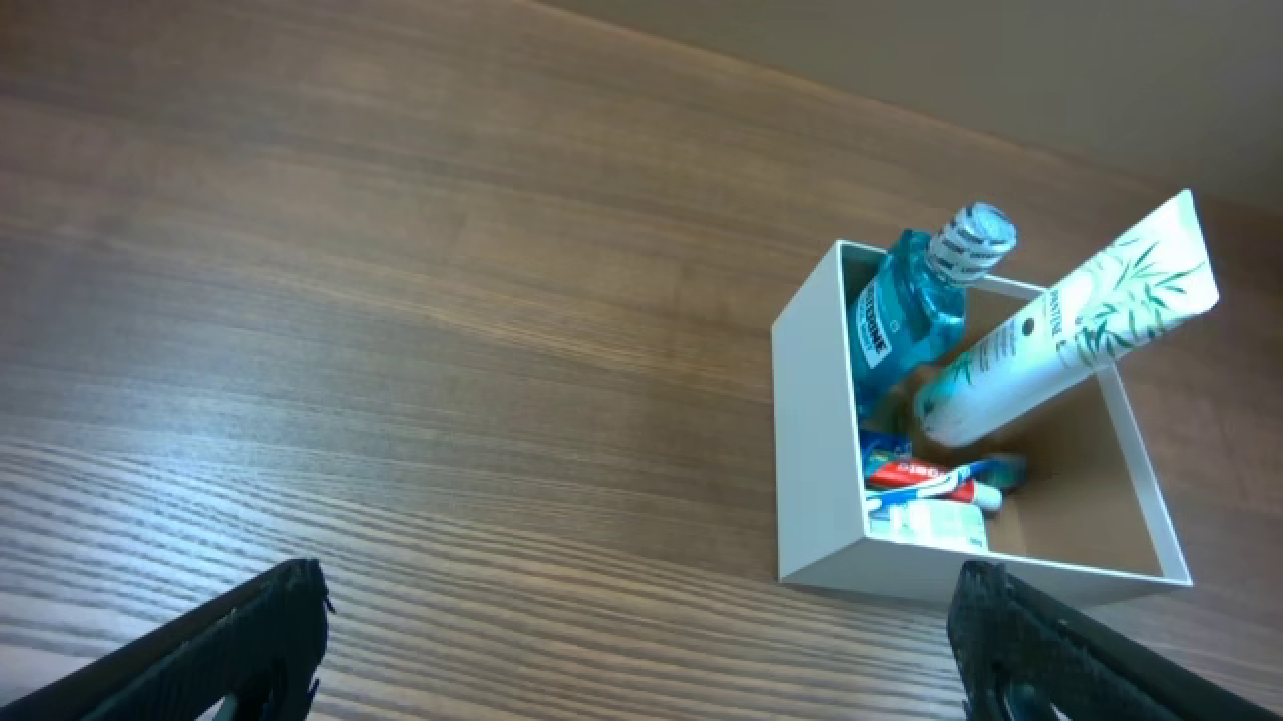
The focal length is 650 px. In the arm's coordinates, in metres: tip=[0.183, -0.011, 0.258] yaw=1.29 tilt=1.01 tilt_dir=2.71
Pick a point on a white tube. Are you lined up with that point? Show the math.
White tube: pixel (1143, 287)
Going straight down, the gripper lands at: (515, 701)
Offset right in the picture ≈ 0.253 m
Offset up in the picture ≈ 0.161 m
Picture right, in the arm's axes = (cos(yaw), sin(yaw)) = (cos(1.29), sin(1.29)) = (0.277, 0.961)
Picture up, in the arm's axes = (-sin(yaw), cos(yaw)) = (-0.961, 0.277)
Move = offset right × picture right + offset up × picture up = 0.253 × (0.277, 0.961) + 0.161 × (-0.961, 0.277) = (-0.085, 0.288) m
Target = tip + move = (0.183, -0.011) + (-0.085, 0.288) = (0.098, 0.277) m
Length of the move = √((-0.085)² + 0.288²) = 0.300 m
Lined up (within 0.02 m)? 0.300 ≥ 0.02, so no
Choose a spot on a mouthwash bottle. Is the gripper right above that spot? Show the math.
Mouthwash bottle: pixel (907, 319)
Going straight down, the gripper lands at: (515, 701)
Offset right in the picture ≈ 0.187 m
Offset up in the picture ≈ 0.183 m
Picture right, in the arm's axes = (cos(yaw), sin(yaw)) = (cos(1.29), sin(1.29)) = (0.277, 0.961)
Picture up, in the arm's axes = (-sin(yaw), cos(yaw)) = (-0.961, 0.277)
Move = offset right × picture right + offset up × picture up = 0.187 × (0.277, 0.961) + 0.183 × (-0.961, 0.277) = (-0.124, 0.230) m
Target = tip + move = (0.183, -0.011) + (-0.124, 0.230) = (0.059, 0.219) m
Length of the move = √((-0.124)² + 0.230²) = 0.261 m
Lined up (within 0.02 m)? 0.261 ≥ 0.02, so no
